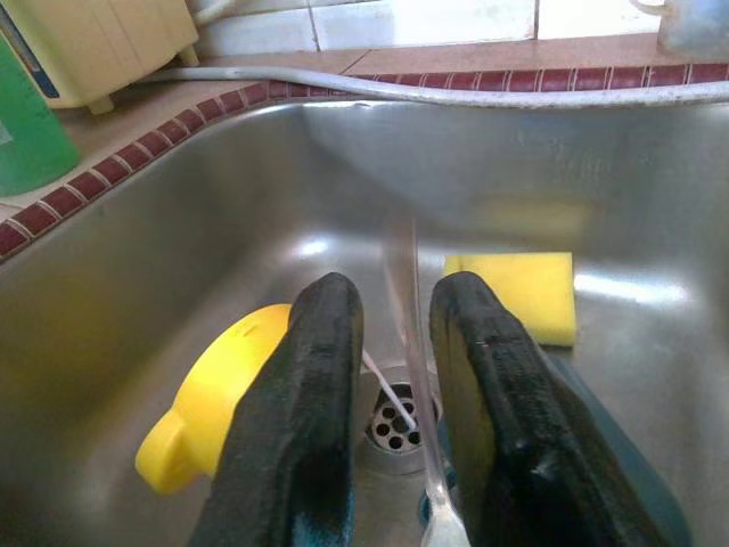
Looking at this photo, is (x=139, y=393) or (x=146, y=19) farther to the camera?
(x=146, y=19)

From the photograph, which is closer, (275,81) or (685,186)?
(685,186)

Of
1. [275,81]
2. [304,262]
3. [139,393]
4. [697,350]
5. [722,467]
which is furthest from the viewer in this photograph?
[304,262]

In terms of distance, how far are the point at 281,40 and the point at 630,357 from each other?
383 mm

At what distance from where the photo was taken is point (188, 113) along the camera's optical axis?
35.1cm

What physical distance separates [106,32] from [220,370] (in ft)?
0.931

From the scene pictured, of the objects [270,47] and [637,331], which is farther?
[270,47]

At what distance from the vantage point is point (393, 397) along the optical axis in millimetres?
310

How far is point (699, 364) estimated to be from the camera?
26.7 cm

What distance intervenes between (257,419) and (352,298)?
3.6 cm

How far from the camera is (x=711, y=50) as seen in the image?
0.244 meters

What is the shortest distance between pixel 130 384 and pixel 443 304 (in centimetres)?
29.7

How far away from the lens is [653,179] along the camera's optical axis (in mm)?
263

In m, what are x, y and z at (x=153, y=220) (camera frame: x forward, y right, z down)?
(0.323, -0.149, -0.033)

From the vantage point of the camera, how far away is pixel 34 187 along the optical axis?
0.288m

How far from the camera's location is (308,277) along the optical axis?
1.334ft

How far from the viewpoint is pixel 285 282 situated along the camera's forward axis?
0.406 meters

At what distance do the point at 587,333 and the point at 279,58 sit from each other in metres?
0.340

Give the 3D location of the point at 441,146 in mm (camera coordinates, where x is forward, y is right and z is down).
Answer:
(316, 53, -83)

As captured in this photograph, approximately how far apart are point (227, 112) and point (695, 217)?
0.324m

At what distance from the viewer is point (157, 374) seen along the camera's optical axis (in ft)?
1.091

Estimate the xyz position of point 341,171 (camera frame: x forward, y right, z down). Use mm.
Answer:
(370, -19, -77)

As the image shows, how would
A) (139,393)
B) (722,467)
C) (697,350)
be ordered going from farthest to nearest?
(139,393), (697,350), (722,467)
